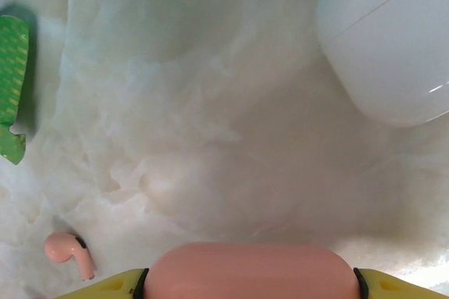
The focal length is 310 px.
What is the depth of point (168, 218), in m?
0.141
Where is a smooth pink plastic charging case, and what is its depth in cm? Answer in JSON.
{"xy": [250, 286], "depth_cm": 7.2}
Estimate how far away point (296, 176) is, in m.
0.111
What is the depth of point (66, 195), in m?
0.165
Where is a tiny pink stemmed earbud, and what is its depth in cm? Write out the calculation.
Position in the image: (67, 252)
Opposite edges: (47, 237), (93, 265)
Span in pixels = √((93 - 47)² + (265 - 237)²) = 54 px
Real span ≈ 2.8 cm
Depth = focal length · real span / span in pixels = 310 · 2.8 / 54 = 16.1 cm
